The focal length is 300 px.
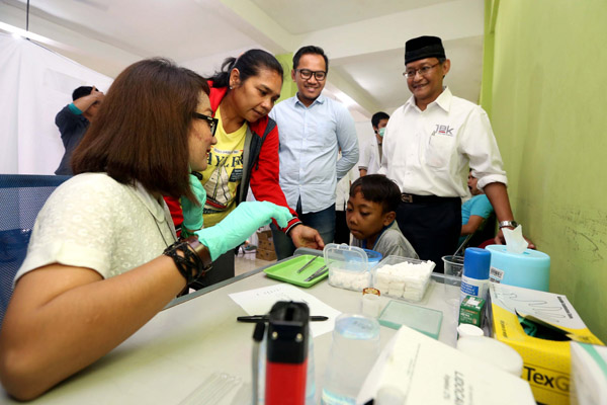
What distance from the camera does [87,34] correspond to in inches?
181

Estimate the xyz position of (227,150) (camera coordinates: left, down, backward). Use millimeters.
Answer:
(368, -251, -1453)

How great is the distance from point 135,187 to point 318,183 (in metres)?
1.49

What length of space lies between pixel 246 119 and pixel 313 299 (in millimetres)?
1017

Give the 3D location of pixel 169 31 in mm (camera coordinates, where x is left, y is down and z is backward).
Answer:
(1934, -2460, -4355)

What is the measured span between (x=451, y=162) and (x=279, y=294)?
3.85 ft

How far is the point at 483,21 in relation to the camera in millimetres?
3291

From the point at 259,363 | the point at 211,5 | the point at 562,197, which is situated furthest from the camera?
the point at 211,5

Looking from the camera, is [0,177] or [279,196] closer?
[0,177]

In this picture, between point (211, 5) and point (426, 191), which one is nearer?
point (426, 191)

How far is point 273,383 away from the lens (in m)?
0.30

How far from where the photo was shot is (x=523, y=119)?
1.48 m

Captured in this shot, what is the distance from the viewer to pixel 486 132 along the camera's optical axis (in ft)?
4.84

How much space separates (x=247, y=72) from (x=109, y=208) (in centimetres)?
101

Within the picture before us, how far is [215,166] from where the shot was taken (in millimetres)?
1427

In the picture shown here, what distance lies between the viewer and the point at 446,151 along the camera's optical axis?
5.08 ft

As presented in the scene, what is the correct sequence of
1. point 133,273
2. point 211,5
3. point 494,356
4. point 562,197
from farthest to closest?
point 211,5 → point 562,197 → point 133,273 → point 494,356

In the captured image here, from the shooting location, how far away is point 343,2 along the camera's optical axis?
343cm

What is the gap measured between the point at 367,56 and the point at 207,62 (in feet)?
9.44

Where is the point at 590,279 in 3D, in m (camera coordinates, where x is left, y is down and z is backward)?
(-0.69, 0.19, -0.72)

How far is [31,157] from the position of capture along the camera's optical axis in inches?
91.1

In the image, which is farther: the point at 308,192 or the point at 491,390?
the point at 308,192

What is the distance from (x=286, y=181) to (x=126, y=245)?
1503mm
